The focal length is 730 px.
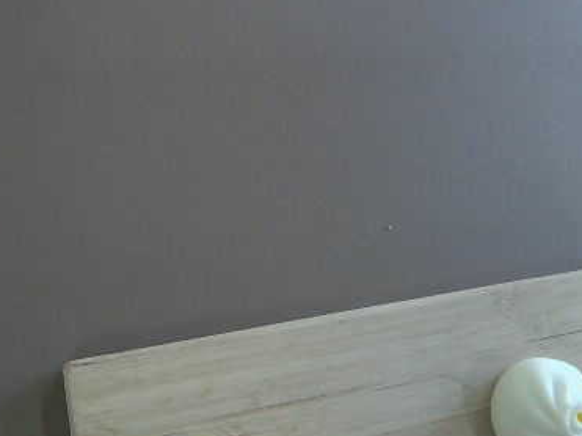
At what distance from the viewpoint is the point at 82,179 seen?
360 mm

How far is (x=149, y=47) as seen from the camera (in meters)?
0.385

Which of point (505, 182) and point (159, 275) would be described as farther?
point (505, 182)

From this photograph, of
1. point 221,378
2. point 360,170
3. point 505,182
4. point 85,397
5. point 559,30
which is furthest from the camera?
point 559,30

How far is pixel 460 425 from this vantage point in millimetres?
400

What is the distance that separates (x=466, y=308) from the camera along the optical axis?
1.360ft

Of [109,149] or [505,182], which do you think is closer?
[109,149]

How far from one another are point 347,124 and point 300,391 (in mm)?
154

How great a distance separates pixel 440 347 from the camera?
0.404 metres

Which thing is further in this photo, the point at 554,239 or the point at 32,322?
the point at 554,239

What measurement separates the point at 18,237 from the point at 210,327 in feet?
0.349

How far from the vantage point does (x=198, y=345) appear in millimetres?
353

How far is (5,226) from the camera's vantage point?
0.342 meters

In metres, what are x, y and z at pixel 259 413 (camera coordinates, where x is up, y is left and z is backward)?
(-0.095, 0.016, -0.359)

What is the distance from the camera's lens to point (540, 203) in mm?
468

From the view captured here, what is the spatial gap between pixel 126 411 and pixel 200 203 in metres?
0.112

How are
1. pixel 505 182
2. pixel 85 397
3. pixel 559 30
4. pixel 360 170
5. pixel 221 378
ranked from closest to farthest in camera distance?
pixel 85 397, pixel 221 378, pixel 360 170, pixel 505 182, pixel 559 30

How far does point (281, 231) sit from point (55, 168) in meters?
0.124

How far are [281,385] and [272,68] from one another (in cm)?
17.4

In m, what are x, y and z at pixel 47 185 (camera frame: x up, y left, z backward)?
(0.016, 0.120, -0.353)

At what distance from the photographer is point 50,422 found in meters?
0.336

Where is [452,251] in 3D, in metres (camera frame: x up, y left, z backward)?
(-0.020, -0.094, -0.437)

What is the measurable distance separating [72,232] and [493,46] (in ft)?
0.951
